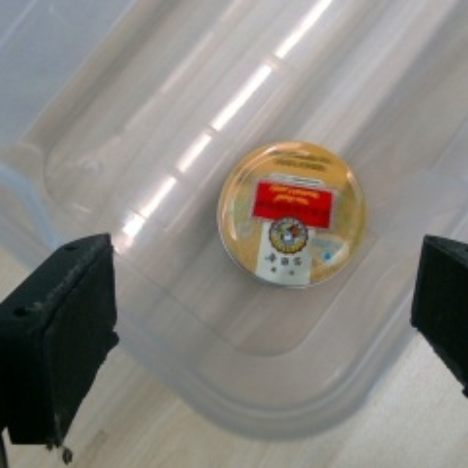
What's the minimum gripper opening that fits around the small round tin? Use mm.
Approximately 70 millimetres.

